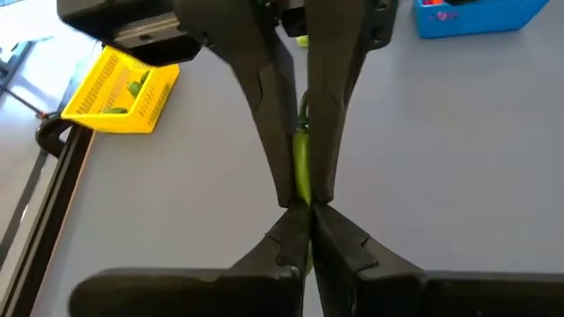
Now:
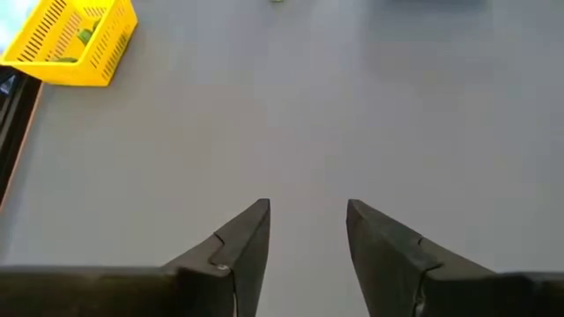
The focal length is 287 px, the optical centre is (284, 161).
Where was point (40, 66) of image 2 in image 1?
[96, 118]
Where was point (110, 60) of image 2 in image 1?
[155, 109]
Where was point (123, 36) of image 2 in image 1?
[167, 86]
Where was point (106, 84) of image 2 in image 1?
[150, 130]
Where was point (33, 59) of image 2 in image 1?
[88, 111]
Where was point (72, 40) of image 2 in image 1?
[122, 91]
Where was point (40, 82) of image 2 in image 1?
[92, 130]
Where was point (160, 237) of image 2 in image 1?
hidden
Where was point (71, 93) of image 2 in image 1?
[119, 139]
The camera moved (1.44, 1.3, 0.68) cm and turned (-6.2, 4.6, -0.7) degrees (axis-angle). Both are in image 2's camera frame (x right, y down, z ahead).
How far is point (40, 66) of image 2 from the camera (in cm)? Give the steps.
Same point in image 1: (96, 118)
Lens distortion: small
With the camera's turn undone = (96, 118) rotated by (6.2, -4.6, 0.7) degrees = (57, 79)
Disparity in x = 57 − 40 = 17 px
Pixels from centre = 57 − 284 = -227 px
Depth = (focal length × move right − pixels from centre × move ahead) / disparity = (287 × 1.44 − (-227) × 0.68) / 17 = (413.28 − (-154.36)) / 17 = 567.64 / 17 = 33.4 cm
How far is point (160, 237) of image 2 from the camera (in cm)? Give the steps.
Same point in image 1: hidden, so can't triangulate
Depth by eye ≈ 28.4 cm
